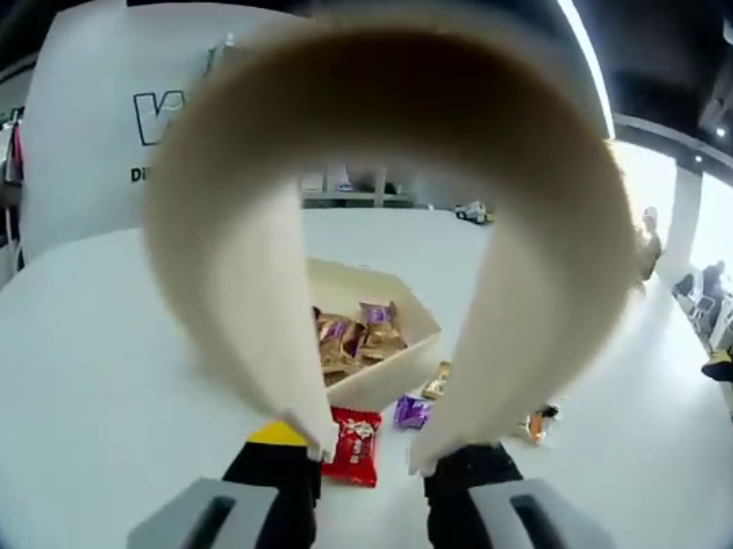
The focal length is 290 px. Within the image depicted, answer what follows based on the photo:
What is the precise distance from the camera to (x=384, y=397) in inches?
6.91

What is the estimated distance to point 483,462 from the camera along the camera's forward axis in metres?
0.07

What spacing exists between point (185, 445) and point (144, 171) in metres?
2.35

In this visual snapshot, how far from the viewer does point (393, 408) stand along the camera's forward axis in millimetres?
174

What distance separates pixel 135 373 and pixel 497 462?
24.1 cm

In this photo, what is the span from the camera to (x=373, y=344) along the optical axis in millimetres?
206

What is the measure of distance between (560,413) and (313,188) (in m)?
2.38

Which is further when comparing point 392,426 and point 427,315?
point 427,315

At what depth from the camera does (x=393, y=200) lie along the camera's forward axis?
247.6cm

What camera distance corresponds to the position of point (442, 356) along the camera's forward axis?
0.23m

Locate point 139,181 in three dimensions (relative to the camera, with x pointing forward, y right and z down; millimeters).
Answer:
(1598, -1726, -741)

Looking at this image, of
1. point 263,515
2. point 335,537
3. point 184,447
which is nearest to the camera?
point 263,515

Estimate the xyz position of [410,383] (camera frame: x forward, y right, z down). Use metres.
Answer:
(0.189, 0.030, 0.076)

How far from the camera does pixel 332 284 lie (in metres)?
0.31

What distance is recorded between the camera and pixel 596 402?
0.568 ft

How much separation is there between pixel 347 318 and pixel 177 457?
0.536 ft

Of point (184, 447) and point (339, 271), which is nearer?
point (184, 447)

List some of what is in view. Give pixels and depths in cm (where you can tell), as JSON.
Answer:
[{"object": "box", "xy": [412, 321], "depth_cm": 23.3}, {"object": "red packet", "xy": [355, 447]}, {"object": "white table", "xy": [65, 373]}]
